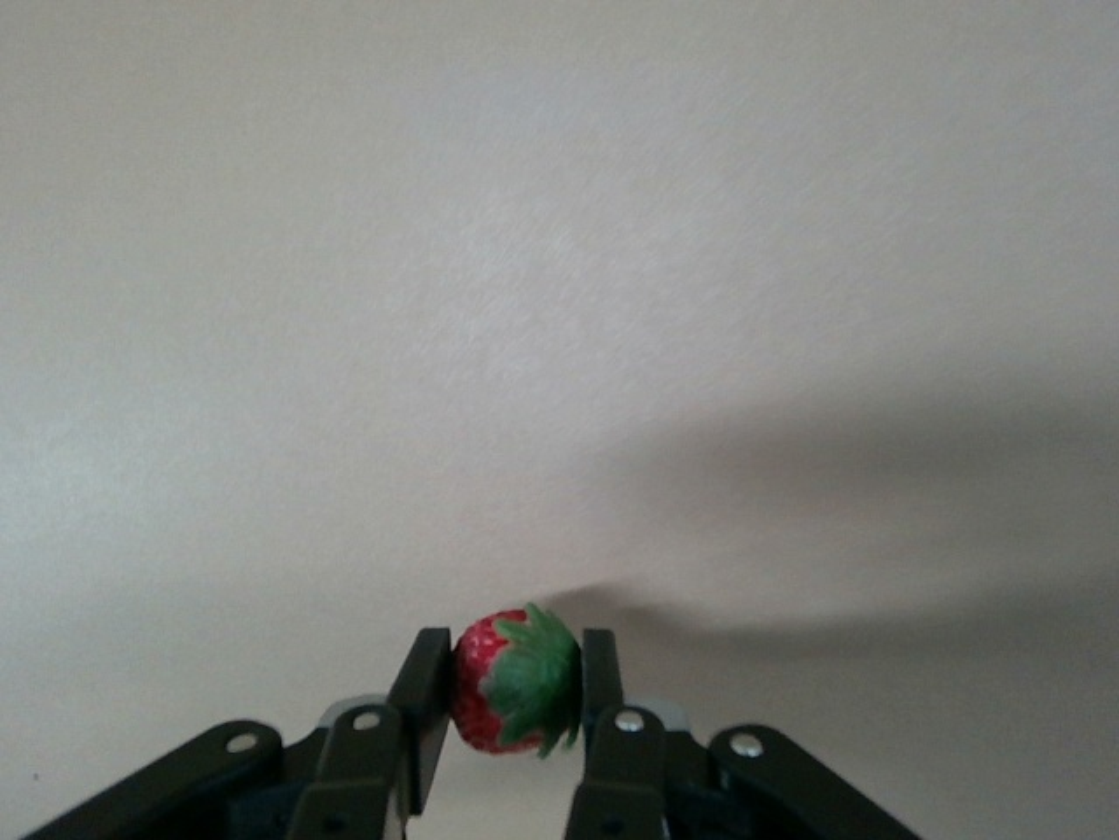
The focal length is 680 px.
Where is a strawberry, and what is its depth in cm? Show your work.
Location: (518, 678)
Edge pixels: (515, 609), (515, 751)
Span in the image = 751 − 609 = 142 px
Real span ≈ 2.9 cm
Depth = focal length × real span / span in the image = 680 × 2.9 / 142 = 13.9 cm
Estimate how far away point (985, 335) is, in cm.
15.2
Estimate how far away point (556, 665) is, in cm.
14.4
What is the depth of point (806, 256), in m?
0.160
